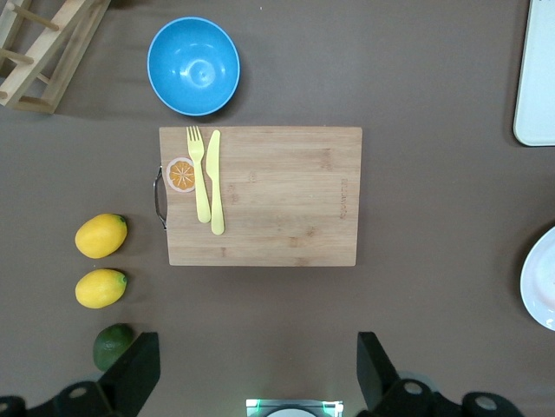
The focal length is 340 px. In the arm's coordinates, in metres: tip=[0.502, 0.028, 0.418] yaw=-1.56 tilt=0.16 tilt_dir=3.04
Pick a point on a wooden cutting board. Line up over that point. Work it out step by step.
Wooden cutting board: at (277, 200)
Spot straight below the gripper: (278, 188)
Error right in the picture ≈ -0.001 m
Error up in the picture ≈ -0.020 m
Picture right, in the arm's axes = (cos(yaw), sin(yaw)) = (cos(-1.56), sin(-1.56)) = (0.011, -1.000)
Picture up, in the arm's axes = (-sin(yaw), cos(yaw)) = (1.000, 0.011)
Move = error right × picture right + error up × picture up = -0.001 × (0.011, -1.000) + (-0.020) × (1.000, 0.011) = (-0.020, 0.001) m
New position = tip + move = (0.502, 0.028) + (-0.020, 0.001) = (0.482, 0.029) m
Distance to move = √((-0.020)² + 0.001²) = 0.02002 m
Already lined up (within 0.02 m)? 0.02002 ≥ 0.02, so no
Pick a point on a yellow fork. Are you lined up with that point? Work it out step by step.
Yellow fork: at (198, 178)
Spot straight below the gripper: (278, 188)
Error right in the picture ≈ -0.131 m
Error up in the picture ≈ 0.019 m
Picture right, in the arm's axes = (cos(yaw), sin(yaw)) = (cos(-1.56), sin(-1.56)) = (0.011, -1.000)
Picture up, in the arm's axes = (-sin(yaw), cos(yaw)) = (1.000, 0.011)
Move = error right × picture right + error up × picture up = -0.131 × (0.011, -1.000) + 0.019 × (1.000, 0.011) = (0.018, 0.131) m
New position = tip + move = (0.502, 0.028) + (0.018, 0.131) = (0.520, 0.159) m
Distance to move = √(0.018² + 0.131²) = 0.132 m
Lined up (within 0.02 m)? 0.132 ≥ 0.02, so no
